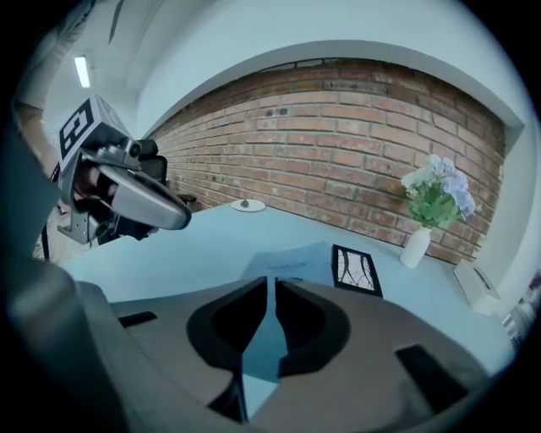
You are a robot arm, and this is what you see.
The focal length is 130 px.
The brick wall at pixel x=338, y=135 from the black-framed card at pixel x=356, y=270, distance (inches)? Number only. 17
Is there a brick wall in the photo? Yes, there is.
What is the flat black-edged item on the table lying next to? It is lying next to a bluish-grey cloth.
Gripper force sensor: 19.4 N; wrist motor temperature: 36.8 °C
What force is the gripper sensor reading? The gripper force sensor reads 19.4 N.
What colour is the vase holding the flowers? The vase is white.
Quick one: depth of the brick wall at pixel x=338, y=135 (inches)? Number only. 15
